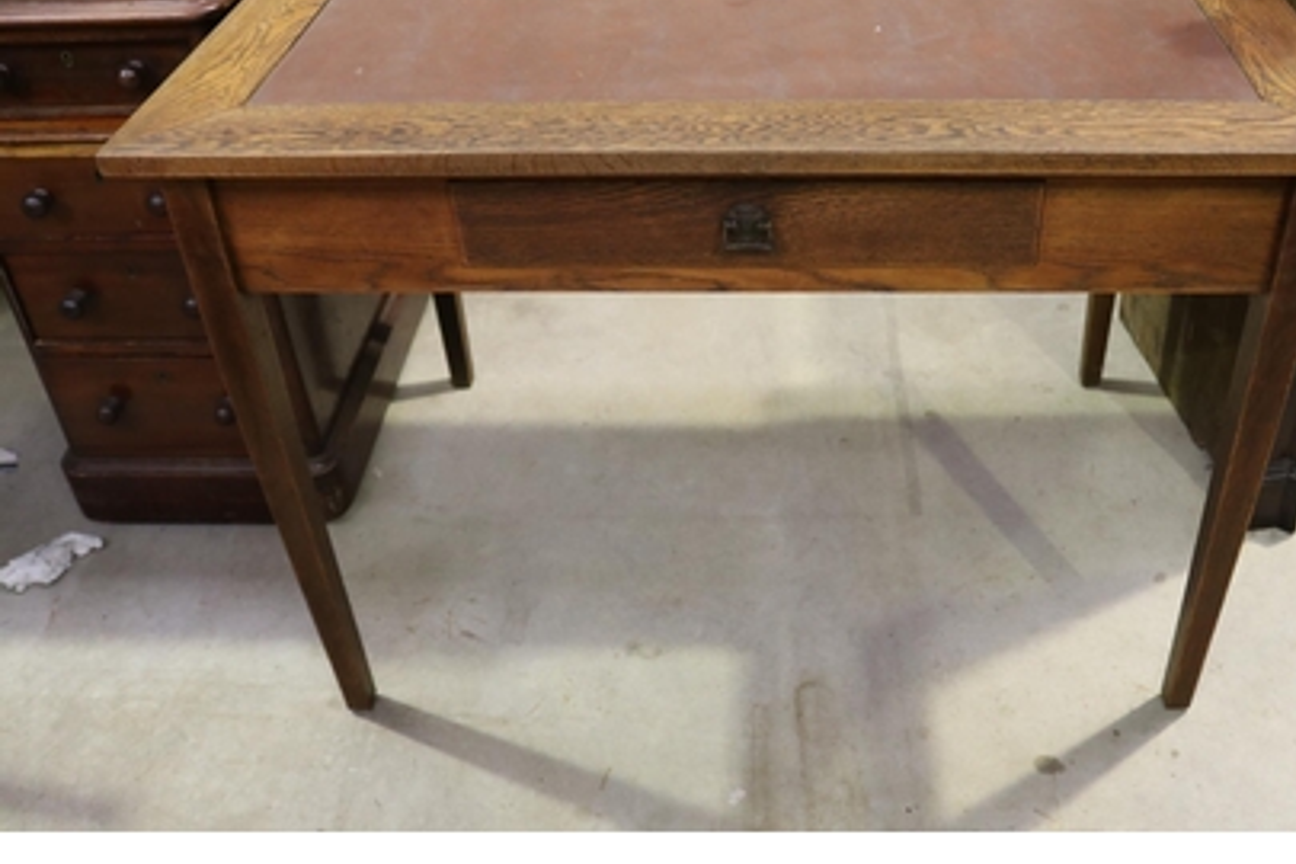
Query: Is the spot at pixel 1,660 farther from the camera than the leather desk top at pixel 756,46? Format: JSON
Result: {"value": true}
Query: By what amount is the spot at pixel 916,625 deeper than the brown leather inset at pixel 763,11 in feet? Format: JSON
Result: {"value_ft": 1.0}
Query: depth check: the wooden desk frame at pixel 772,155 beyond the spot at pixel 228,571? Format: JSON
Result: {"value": false}
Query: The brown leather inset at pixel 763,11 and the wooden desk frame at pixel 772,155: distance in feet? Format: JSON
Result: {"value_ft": 0.8}
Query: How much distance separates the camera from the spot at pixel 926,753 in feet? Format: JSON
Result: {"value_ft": 6.2}
